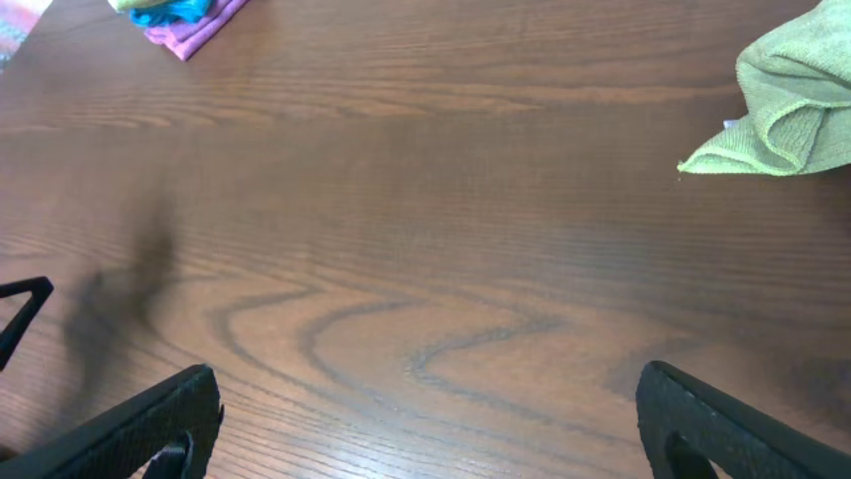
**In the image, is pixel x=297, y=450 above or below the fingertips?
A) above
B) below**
B

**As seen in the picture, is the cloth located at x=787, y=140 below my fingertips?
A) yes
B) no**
B

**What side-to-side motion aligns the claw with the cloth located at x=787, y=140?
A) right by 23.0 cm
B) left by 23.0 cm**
A

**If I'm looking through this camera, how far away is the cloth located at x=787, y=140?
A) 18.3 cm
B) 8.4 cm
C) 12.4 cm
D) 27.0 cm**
D

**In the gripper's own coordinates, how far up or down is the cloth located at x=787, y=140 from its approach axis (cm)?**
up by 1.5 cm

